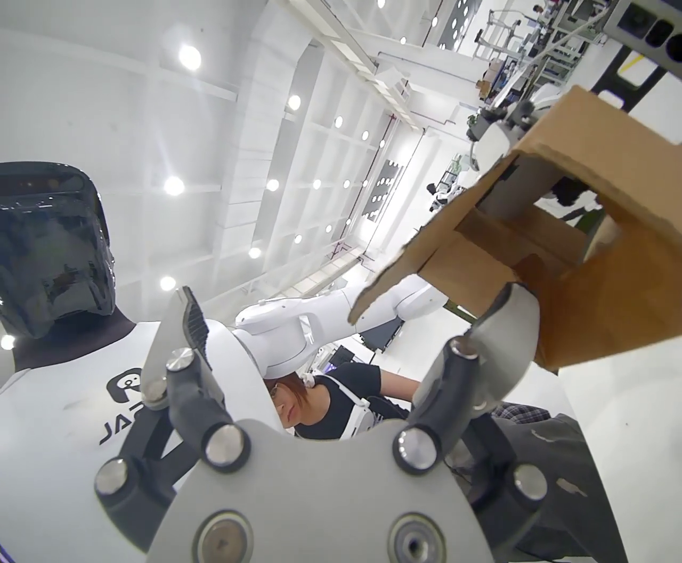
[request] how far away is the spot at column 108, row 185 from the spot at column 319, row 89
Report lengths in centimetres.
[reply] approx 375.6 cm
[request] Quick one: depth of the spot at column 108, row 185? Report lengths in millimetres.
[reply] The camera is 3082 mm from the spot at column 108, row 185.
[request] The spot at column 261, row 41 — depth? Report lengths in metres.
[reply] Around 3.368 m.
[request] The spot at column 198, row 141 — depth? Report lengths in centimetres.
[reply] Maybe 364.2 cm.
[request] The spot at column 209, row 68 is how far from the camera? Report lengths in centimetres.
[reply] Maybe 327.9 cm.
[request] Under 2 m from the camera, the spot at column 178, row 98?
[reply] No
